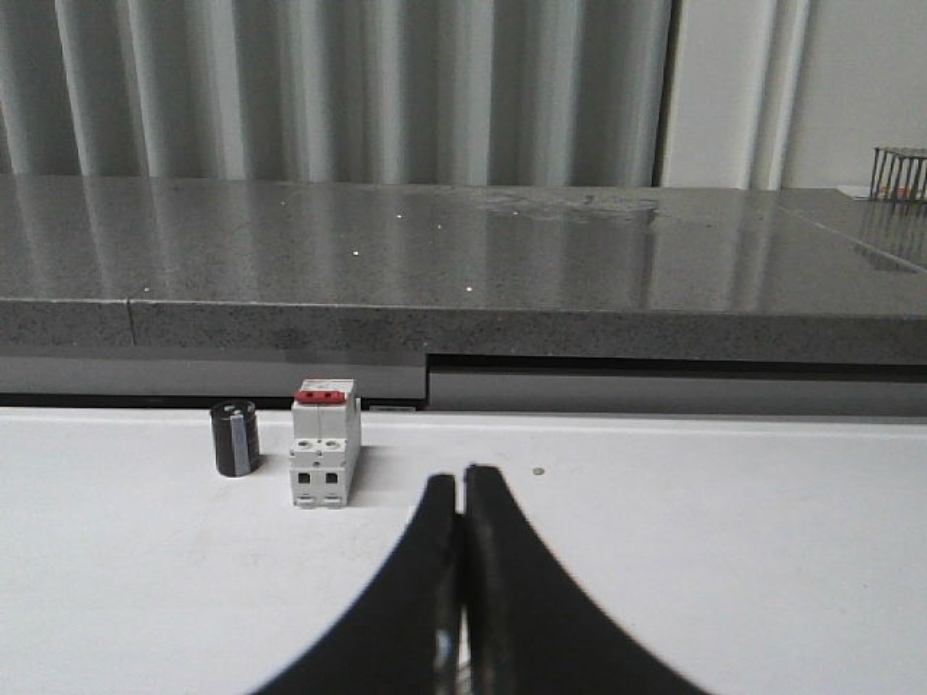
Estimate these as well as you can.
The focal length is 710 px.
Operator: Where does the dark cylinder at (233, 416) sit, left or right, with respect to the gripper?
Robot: left
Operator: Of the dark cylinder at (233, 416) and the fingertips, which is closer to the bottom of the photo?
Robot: the fingertips
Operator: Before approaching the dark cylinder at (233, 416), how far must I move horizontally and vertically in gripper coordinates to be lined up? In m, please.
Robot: 0.155 to the left, 0.149 down
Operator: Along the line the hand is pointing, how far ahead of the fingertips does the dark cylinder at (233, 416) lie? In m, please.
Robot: 0.327
